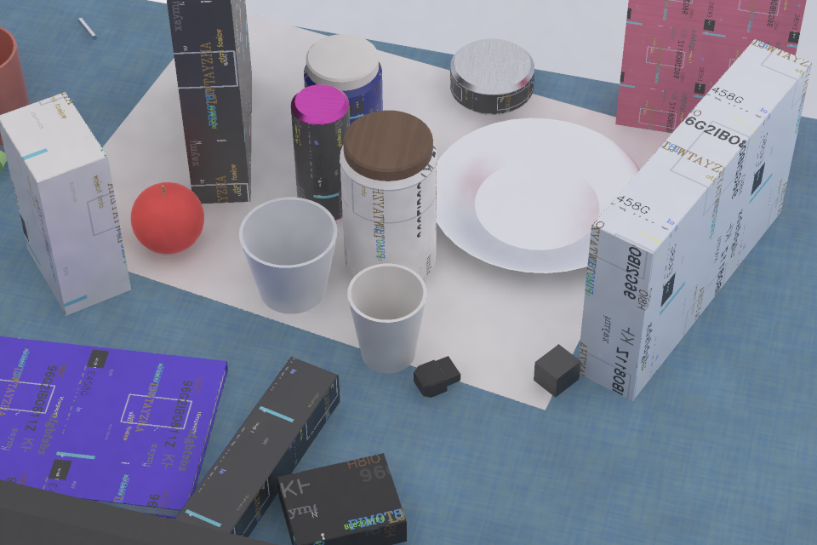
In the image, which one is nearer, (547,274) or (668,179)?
(668,179)

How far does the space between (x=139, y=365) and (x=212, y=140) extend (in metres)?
0.231

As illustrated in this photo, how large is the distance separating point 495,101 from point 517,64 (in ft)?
0.160

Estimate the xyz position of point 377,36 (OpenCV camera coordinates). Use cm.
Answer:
(-5.0, -38.0, 290.9)

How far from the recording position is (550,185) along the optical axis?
174.6cm

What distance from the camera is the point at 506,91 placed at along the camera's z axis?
1796mm

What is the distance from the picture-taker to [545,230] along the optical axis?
1705mm

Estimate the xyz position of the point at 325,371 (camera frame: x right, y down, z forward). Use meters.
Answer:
(-0.071, 0.085, 1.545)

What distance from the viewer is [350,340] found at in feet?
5.312

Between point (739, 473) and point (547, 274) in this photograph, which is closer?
point (739, 473)

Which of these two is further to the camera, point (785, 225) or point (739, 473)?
point (785, 225)

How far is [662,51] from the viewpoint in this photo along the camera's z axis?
1728 millimetres

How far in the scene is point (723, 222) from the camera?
1569mm

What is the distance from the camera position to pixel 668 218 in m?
1.458

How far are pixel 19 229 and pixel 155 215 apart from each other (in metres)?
0.154

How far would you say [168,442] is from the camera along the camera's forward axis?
152.6cm

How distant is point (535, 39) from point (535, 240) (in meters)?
1.256
